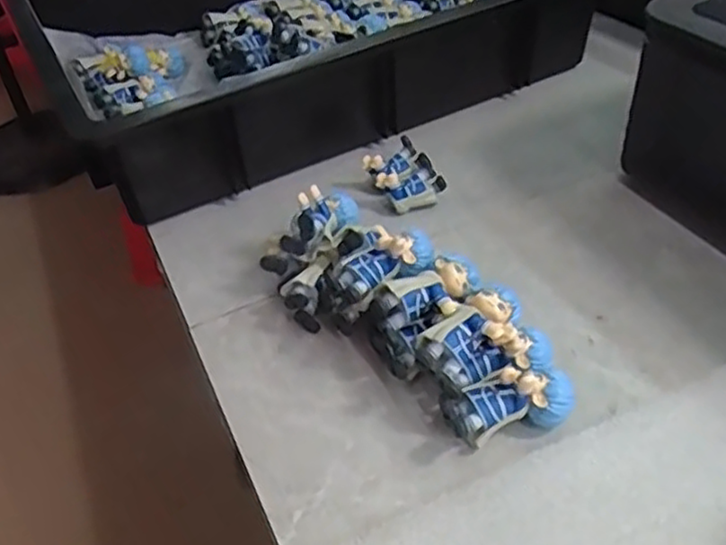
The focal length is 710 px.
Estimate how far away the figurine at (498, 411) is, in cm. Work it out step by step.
Edge pixels: (445, 419), (573, 387)
Physical size ≈ 6.4 cm
Apparent size = √((573 − 445)² + (419 − 387)²) = 132 px
Depth = focal length × physical size / apparent size = 710 × 6.4 / 132 = 34.4 cm
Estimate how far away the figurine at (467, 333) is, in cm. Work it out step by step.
Edge pixels: (430, 372), (517, 301)
Physical size ≈ 5.6 cm
Apparent size = √((517 − 430)² + (372 − 301)²) = 112 px
Depth = focal length × physical size / apparent size = 710 × 5.6 / 112 = 35.5 cm
